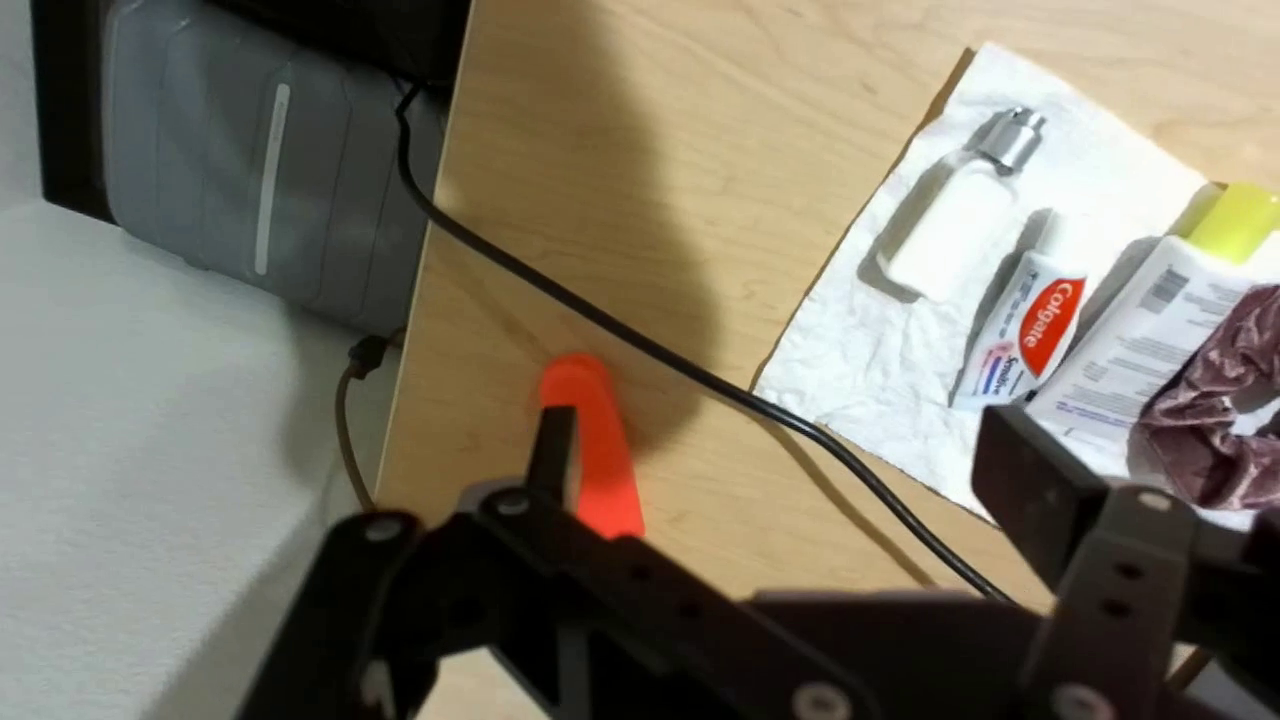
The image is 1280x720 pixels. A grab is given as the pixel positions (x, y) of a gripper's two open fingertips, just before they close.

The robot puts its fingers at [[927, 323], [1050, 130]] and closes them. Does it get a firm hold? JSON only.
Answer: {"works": false, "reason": "slips"}

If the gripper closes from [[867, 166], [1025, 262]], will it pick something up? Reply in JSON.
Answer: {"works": false, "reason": "blocked"}

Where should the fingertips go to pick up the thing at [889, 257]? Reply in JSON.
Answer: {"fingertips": [[898, 166], [1020, 229]]}

